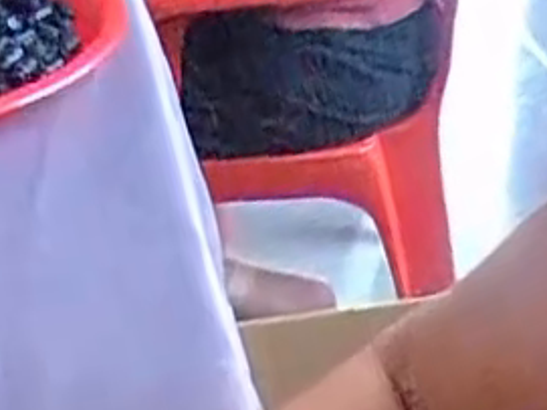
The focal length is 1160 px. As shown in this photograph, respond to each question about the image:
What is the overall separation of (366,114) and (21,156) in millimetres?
476

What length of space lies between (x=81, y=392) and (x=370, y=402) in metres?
0.380

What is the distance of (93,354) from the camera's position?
686mm

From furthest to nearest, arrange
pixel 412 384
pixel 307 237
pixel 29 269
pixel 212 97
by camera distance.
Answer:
pixel 307 237 → pixel 212 97 → pixel 29 269 → pixel 412 384

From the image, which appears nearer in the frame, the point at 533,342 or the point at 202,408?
the point at 533,342

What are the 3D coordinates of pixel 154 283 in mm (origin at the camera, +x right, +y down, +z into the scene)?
(-69, 46, 668)

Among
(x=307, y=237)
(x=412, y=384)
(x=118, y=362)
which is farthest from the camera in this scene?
(x=307, y=237)

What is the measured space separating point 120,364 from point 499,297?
38.1 centimetres

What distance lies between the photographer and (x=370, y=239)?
1429 mm

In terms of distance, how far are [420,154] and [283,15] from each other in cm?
23.6

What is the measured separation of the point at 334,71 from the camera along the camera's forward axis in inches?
38.56

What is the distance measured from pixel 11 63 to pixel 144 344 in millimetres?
185

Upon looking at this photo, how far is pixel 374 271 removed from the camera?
1462 millimetres

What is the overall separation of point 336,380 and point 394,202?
765mm

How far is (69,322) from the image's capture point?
66.4 centimetres

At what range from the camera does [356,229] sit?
4.641 feet

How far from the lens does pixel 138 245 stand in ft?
2.124

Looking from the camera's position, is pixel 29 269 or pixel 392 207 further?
pixel 392 207

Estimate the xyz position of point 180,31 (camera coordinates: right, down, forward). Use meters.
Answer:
(-0.070, -0.132, 0.876)

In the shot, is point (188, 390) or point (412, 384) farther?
point (188, 390)

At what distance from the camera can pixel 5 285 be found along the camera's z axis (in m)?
0.634

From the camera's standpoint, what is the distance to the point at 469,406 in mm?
364

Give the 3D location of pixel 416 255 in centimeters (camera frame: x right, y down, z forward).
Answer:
(14.1, 5.0, 116.4)
